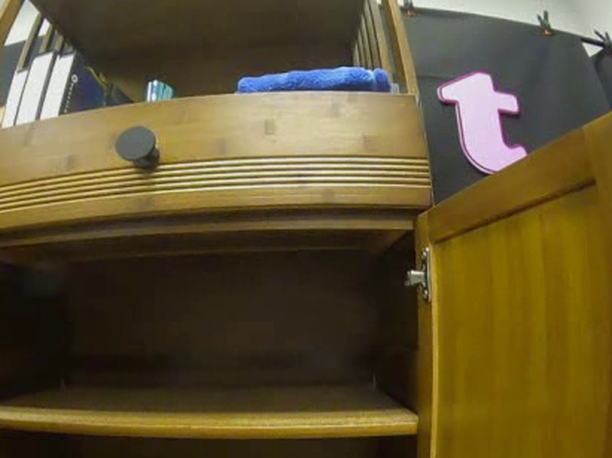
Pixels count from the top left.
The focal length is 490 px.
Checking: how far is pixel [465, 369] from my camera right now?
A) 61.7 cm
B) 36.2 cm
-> B) 36.2 cm
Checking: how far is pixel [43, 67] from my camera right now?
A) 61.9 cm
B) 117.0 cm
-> A) 61.9 cm
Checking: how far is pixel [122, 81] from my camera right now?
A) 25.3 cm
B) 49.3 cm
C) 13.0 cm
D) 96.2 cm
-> D) 96.2 cm
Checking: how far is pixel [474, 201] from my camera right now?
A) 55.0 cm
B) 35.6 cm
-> B) 35.6 cm
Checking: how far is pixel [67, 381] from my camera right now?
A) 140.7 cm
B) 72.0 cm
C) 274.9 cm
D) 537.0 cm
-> B) 72.0 cm
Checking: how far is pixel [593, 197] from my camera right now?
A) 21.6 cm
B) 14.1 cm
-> A) 21.6 cm
